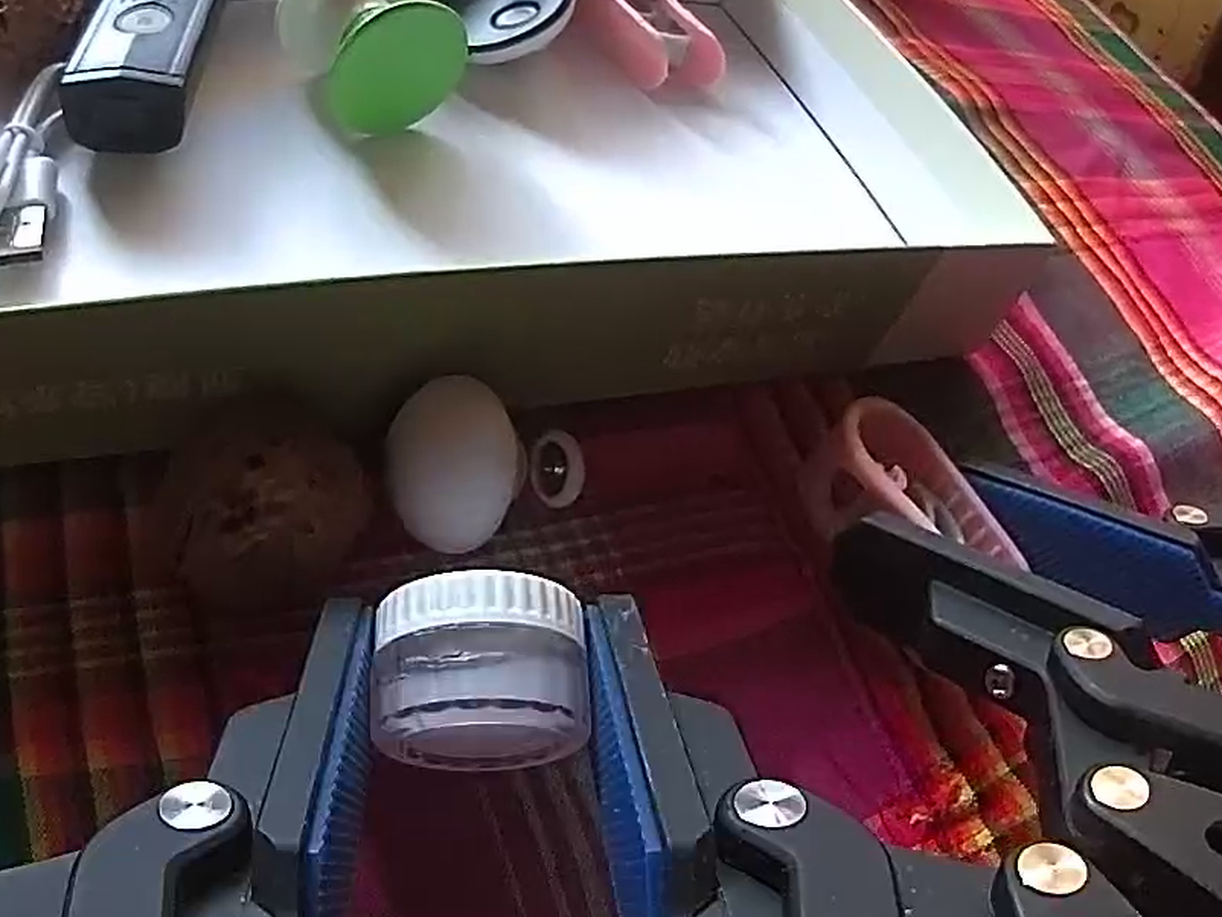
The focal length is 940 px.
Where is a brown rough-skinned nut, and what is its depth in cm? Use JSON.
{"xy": [262, 495], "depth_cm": 12.1}
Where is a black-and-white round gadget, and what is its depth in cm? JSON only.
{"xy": [514, 0], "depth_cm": 21.5}
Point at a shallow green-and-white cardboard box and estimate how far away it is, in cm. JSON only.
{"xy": [323, 355], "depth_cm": 13.3}
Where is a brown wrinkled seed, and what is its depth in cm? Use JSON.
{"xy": [23, 5], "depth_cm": 18.1}
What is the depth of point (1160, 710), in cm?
8.3
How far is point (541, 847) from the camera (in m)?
0.118
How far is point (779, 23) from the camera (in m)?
0.245
